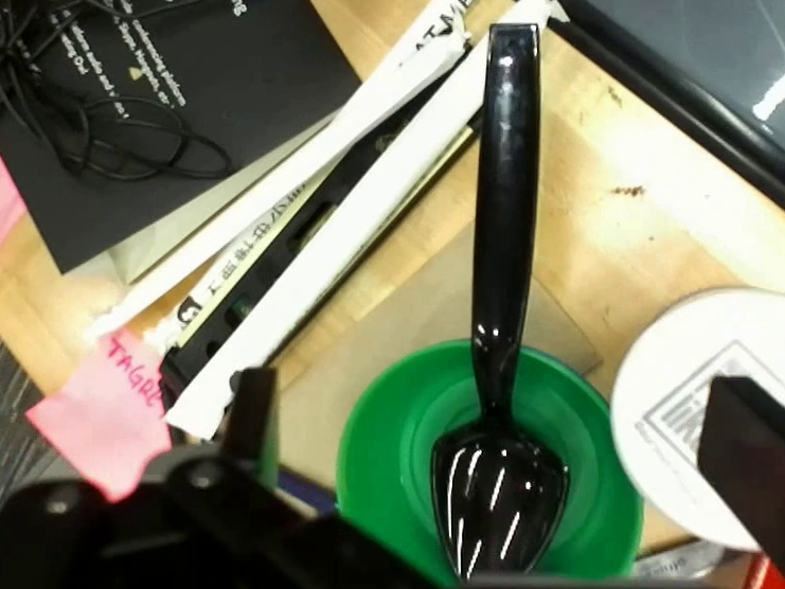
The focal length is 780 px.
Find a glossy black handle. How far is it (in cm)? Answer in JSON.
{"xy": [507, 158], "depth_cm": 26.3}
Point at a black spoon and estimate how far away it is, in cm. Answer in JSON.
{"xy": [499, 476], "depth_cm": 31.2}
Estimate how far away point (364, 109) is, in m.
0.336
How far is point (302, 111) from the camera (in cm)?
37.0
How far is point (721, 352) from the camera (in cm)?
23.6
